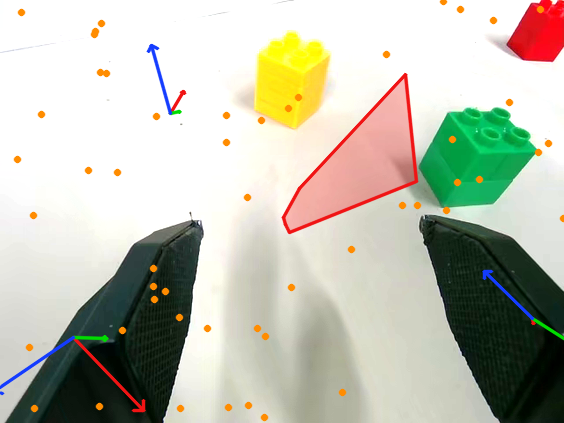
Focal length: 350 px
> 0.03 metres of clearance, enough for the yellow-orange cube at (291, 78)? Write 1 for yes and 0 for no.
0
